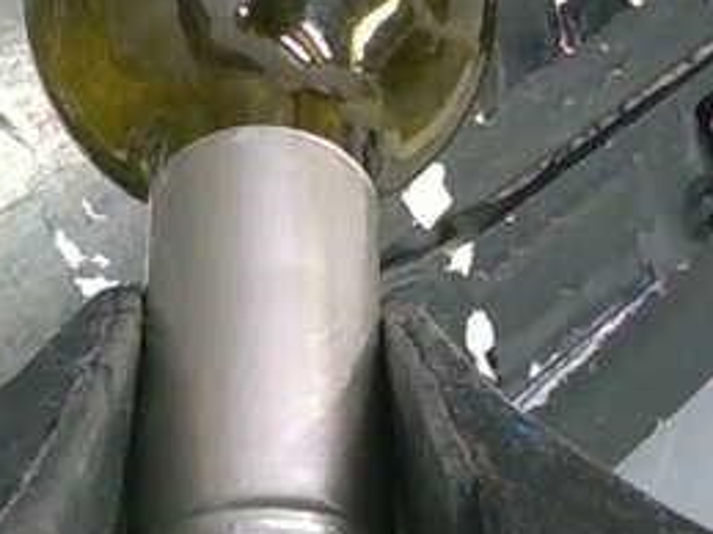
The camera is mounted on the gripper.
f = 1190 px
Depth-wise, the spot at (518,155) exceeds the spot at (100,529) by 320 millimeters.
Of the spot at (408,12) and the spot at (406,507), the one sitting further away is the spot at (408,12).
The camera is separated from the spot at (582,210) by 451 millimeters.
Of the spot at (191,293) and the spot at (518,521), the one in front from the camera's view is the spot at (518,521).
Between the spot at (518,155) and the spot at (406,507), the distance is 317 millimeters.
